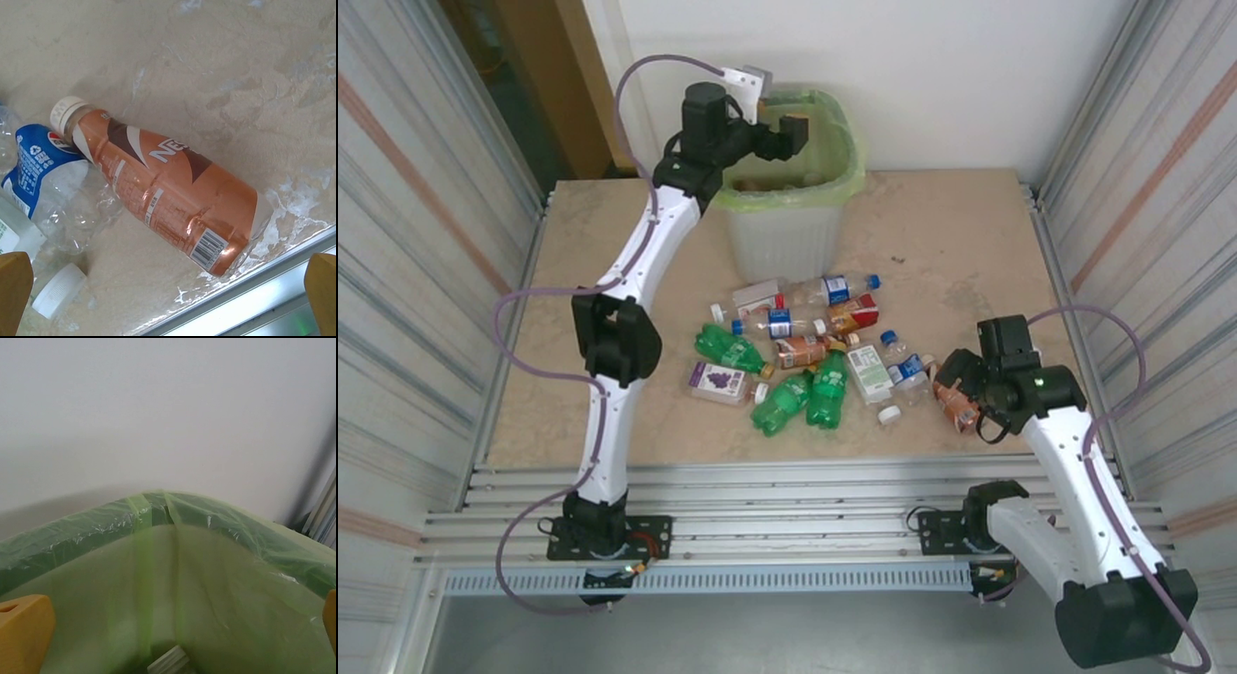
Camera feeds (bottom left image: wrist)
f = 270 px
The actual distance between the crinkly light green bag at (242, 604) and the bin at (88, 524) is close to 5.0 inches.
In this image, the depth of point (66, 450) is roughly 11.1 inches.
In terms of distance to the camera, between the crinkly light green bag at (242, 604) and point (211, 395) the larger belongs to point (211, 395).
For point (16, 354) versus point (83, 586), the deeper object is point (16, 354).
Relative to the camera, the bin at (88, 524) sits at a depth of 6.6 inches.
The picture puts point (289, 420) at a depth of 19.2 inches.
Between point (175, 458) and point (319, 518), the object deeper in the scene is point (319, 518).
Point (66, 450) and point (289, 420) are 15.7 inches apart.
